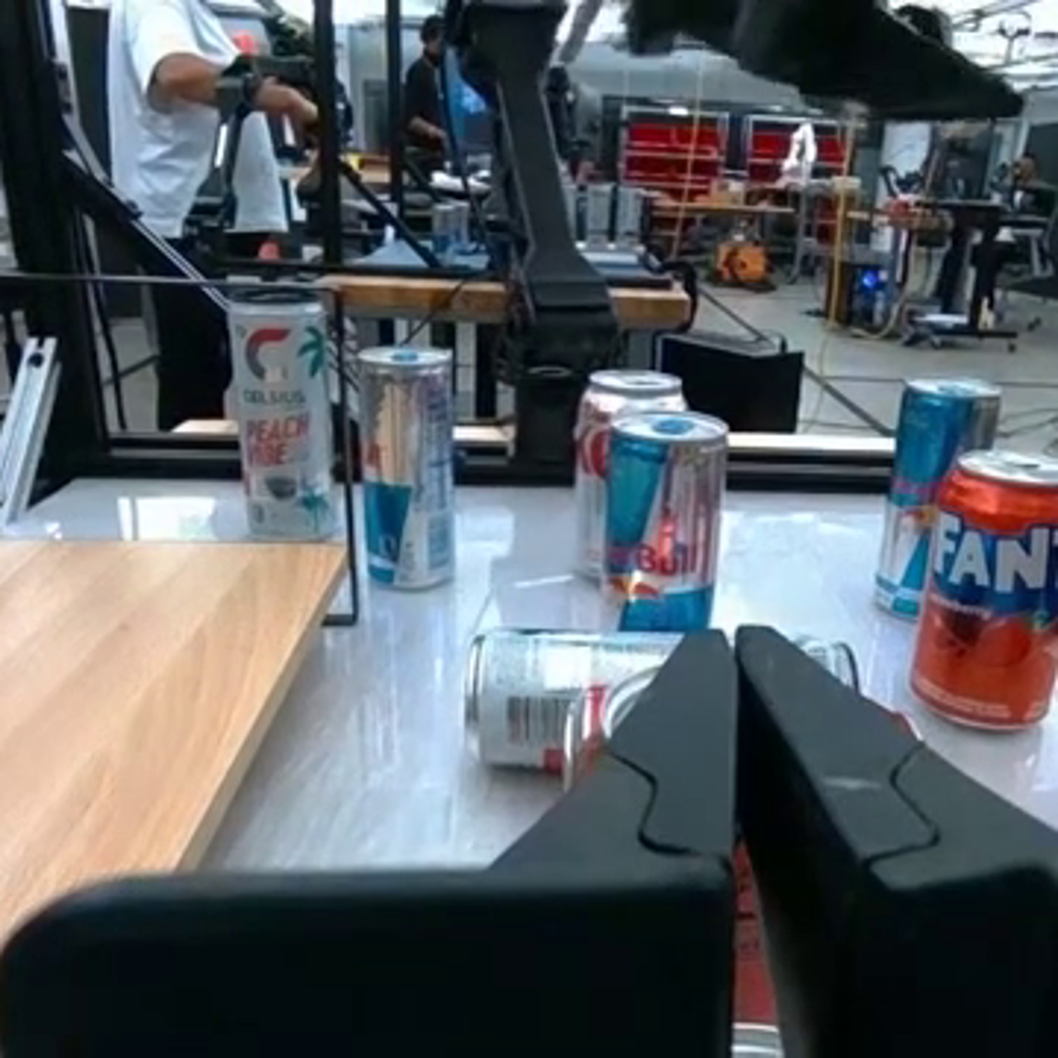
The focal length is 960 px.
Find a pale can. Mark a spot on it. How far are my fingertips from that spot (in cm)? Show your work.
Where the fingertips would meet: pixel (726, 693), depth ≈ 10.9 cm
Pale can: pixel (277, 336), depth ≈ 44.0 cm
Forward = object depth - fingertip depth = 44.0 - 10.9 = 33.1 cm
Right of the fingertips ≈ -17.4 cm
Down from the fingertips ≈ -10.7 cm
Distance = sqrt(forward^2 + right^2 + down^2) = sqrt(33.1^2 + (-17.4)^2 + (-10.7)^2) = 38.9 cm
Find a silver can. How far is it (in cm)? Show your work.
Pixel: (404, 371)
Opposite edges: (405, 347), (411, 585)
Span in the image = sqrt((411 - 405)^2 + (585 - 347)^2) = 238 px
True span ≈ 14.0 cm
Distance = focal length * true span / span in the image = 960 * 14.0 / 238 = 56.5 cm
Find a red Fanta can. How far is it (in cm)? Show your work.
Pixel: (1018, 498)
Opposite edges: (979, 725), (1024, 453)
Span in the image = sqrt((1024 - 979)^2 + (725 - 453)^2) = 276 px
True span ≈ 12.6 cm
Distance = focal length * true span / span in the image = 960 * 12.6 / 276 = 43.8 cm
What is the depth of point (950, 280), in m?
4.368
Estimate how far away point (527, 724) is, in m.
0.373
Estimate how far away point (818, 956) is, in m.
0.072
